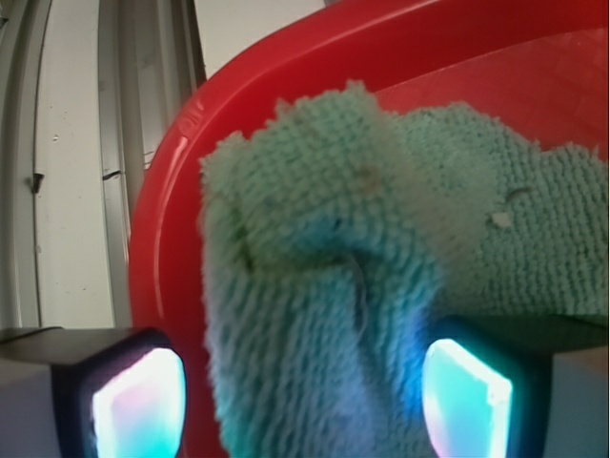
**Question:** Find the depth of the point at (220, 114). (in inches)
**Answer:** 3.0

**Question:** Need depth of the point at (552, 305) from the camera. (in inches)
**Answer:** 2.6

**Question:** Is the gap between the camera and the point at (471, 282) smaller than 4 inches? Write 1 for yes and 0 for no.
**Answer:** 1

**Question:** How far does the camera sit from the point at (572, 114) in inches?
**Answer:** 2.7

**Question:** Can you tell how far the point at (22, 193) is from the camera in inches?
**Answer:** 6.0

**Question:** Distance, the point at (572, 114) to the point at (220, 114) in inches?
**Answer:** 3.3

**Question:** please estimate depth for the point at (511, 165)
(in inches)
**Answer:** 2.8

**Question:** Please report the distance between the lens and the point at (575, 71). (in inches)
**Answer:** 2.7

